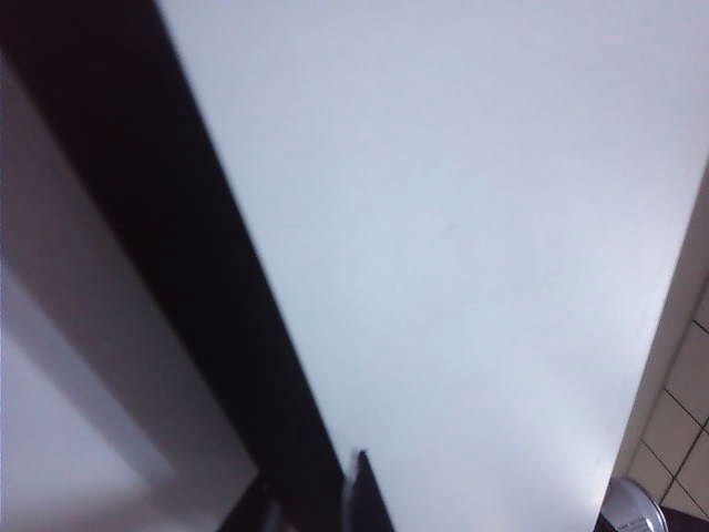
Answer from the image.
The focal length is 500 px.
Q: I want to know how far the spot at [327, 47] is from the camera. [mm] Leave out the unit.
A: 83
Q: I want to know how far the spot at [278, 39] is from the camera. [mm] Leave out the unit.
A: 80
Q: I want to know how far the spot at [203, 237] is from the camera. [mm] Leave out the unit.
A: 94
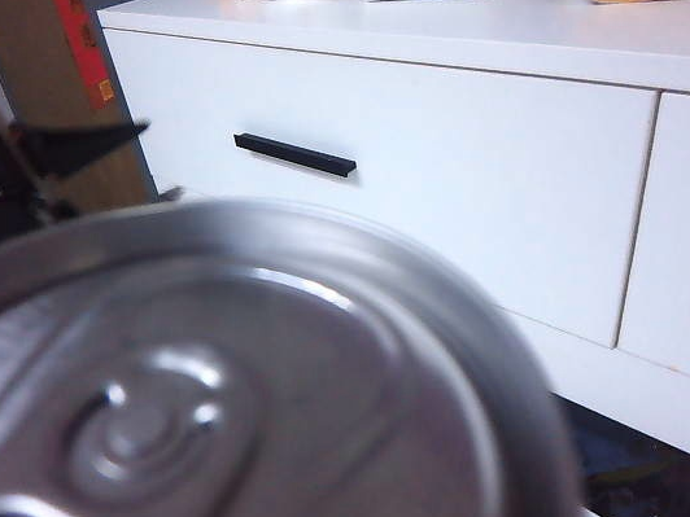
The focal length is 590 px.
Q: I want to know how far the spot at [392, 8] is from the camera. [mm] Leave out the unit.
A: 480
Q: I want to know how far the spot at [419, 3] is from the camera. [mm] Leave out the unit.
A: 485
Q: I want to know how far the spot at [340, 22] is from the camera. [mm] Leave out the unit.
A: 466
